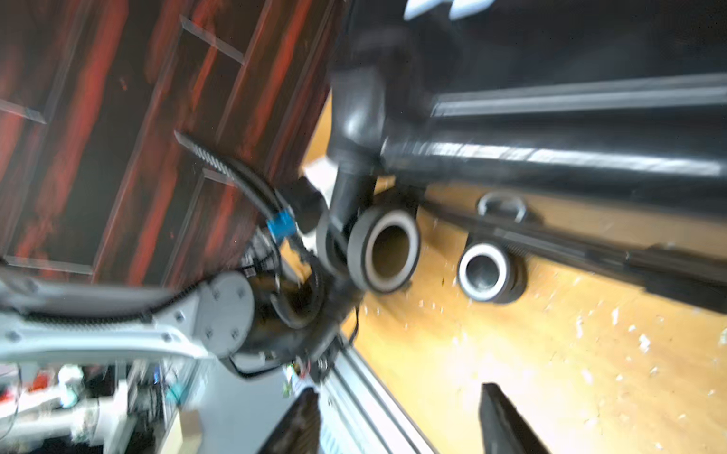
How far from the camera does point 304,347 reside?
284 mm

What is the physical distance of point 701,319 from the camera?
20.7 cm

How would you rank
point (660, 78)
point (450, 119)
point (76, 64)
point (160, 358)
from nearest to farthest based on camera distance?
point (660, 78) < point (450, 119) < point (160, 358) < point (76, 64)

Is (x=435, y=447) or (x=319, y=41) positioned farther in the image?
(x=319, y=41)

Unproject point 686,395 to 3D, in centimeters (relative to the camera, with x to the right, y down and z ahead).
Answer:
(22.4, 10.9, 20.5)

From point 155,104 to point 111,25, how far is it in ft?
0.386

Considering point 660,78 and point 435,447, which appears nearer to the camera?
point 660,78

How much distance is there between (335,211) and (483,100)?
12.7cm

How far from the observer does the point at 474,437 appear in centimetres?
30.8

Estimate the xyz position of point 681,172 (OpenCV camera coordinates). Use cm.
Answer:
(8.9, -1.4, 8.3)

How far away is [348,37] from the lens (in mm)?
195

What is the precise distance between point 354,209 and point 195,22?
1.864ft

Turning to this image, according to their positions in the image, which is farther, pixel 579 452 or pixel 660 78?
pixel 579 452

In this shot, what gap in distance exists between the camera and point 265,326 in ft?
0.797

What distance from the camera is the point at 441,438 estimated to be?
33.4 cm

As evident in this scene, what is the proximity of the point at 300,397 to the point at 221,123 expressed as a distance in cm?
67.3

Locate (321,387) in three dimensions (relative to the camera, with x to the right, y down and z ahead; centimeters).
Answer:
(-6.1, 22.3, 48.7)

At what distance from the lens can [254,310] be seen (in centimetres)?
23.5

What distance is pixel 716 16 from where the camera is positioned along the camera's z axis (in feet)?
0.236

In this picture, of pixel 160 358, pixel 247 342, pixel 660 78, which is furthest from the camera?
pixel 160 358

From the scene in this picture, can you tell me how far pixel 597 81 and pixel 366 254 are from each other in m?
0.162

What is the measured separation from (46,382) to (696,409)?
5.569 ft

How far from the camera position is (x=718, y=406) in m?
0.194
